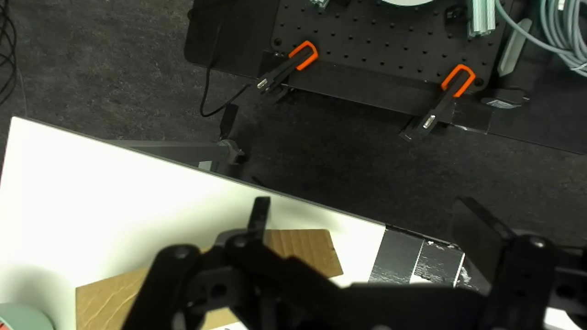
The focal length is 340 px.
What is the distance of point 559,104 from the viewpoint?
42.7 centimetres

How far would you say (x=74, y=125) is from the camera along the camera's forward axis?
1437 mm

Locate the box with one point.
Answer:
(107,298)

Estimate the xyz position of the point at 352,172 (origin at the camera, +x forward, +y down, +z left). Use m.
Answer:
(1.212, 0.023, -0.207)

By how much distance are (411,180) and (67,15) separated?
1.530 m

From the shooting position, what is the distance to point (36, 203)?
21.48 inches

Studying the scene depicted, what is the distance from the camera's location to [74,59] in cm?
141.4

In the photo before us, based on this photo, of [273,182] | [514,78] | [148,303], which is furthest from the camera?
[273,182]

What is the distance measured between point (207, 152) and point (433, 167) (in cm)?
75.9

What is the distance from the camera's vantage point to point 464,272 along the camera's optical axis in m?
0.431

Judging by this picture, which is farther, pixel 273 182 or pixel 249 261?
pixel 273 182

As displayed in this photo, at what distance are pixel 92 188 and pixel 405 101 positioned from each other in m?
0.489

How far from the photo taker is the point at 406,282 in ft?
1.457

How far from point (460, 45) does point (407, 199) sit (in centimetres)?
82.4

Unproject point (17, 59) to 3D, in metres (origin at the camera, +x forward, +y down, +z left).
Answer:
(1.469, -0.464, 1.209)

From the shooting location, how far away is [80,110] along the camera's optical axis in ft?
4.682

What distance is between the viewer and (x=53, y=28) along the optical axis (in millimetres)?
1421

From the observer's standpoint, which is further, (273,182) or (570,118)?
(273,182)
